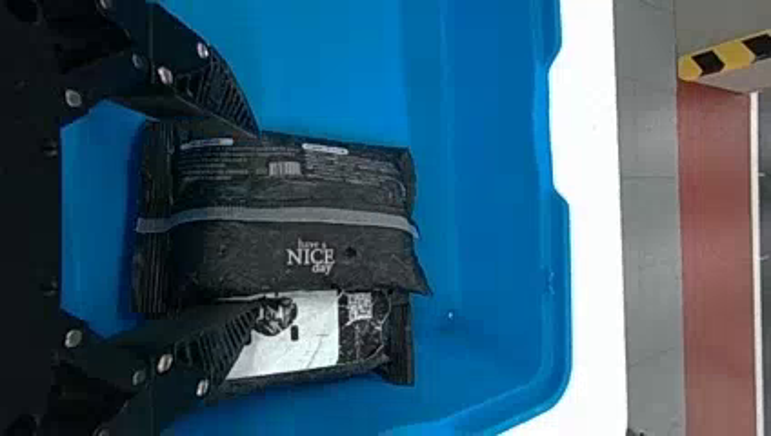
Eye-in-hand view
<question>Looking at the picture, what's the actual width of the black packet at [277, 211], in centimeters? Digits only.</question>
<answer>7.7</answer>
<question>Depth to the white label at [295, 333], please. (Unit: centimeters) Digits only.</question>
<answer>19.1</answer>
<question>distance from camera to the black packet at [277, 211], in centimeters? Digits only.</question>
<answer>18.2</answer>
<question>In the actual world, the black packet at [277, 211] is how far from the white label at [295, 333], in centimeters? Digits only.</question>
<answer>6.0</answer>
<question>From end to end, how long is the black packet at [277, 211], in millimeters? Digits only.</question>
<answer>134</answer>
